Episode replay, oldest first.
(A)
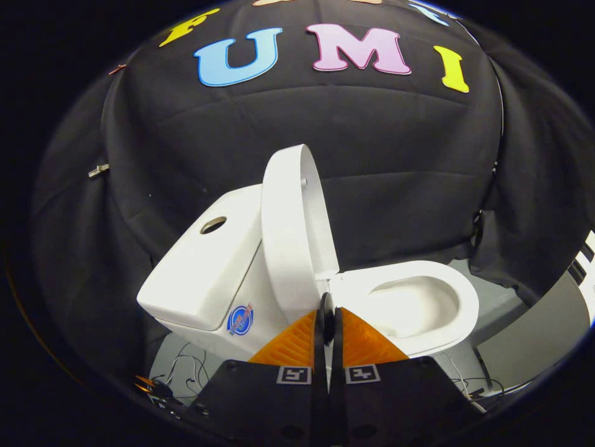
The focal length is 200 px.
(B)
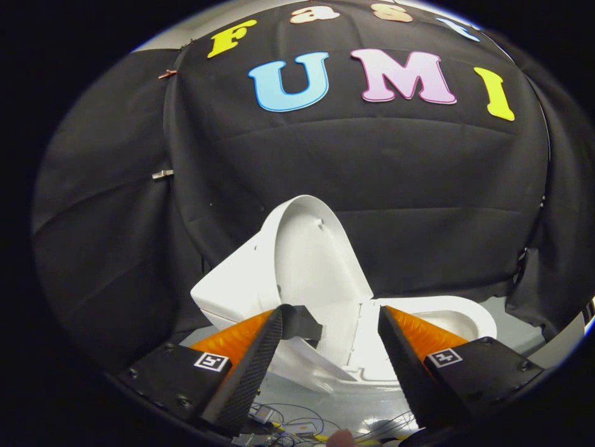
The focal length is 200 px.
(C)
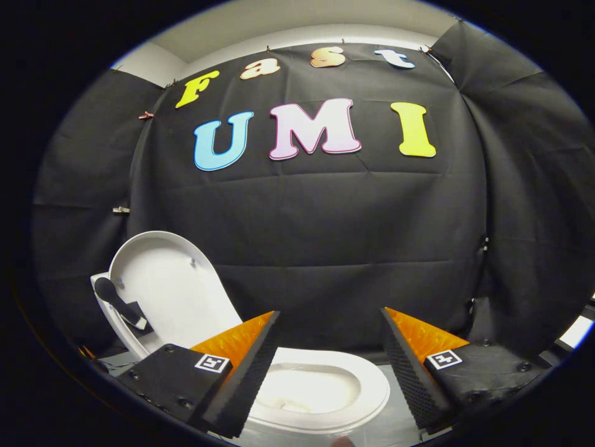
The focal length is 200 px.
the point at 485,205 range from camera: 60.7 cm
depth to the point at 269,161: 77.7 cm
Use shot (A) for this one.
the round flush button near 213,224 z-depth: 30.9 cm
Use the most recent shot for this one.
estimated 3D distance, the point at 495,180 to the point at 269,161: 97.1 cm
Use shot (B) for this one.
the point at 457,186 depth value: 58.0 cm
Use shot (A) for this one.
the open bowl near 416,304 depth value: 46.5 cm
